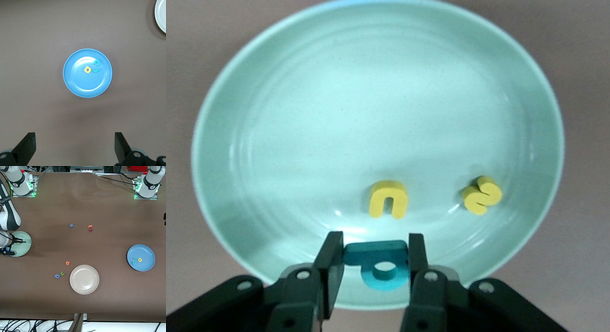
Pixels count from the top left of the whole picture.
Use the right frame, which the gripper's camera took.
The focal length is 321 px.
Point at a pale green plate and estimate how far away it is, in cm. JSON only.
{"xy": [338, 101], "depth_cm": 17.2}
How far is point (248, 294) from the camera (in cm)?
10.5
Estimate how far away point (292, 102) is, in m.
0.169
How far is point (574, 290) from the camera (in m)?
0.269
